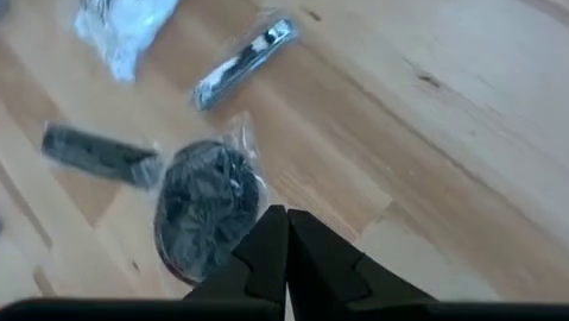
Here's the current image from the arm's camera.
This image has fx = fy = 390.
Does the dark disc at 208,207 lie farther from the camera than the spot at 487,263? yes
From where this photo was taken, how far away is the spot at 67,45? Tell me briefly. It's about 30.7 cm away.
From this vantage point, how far off is the spot at 523,224? Tell me briefly. About 19.2 cm.
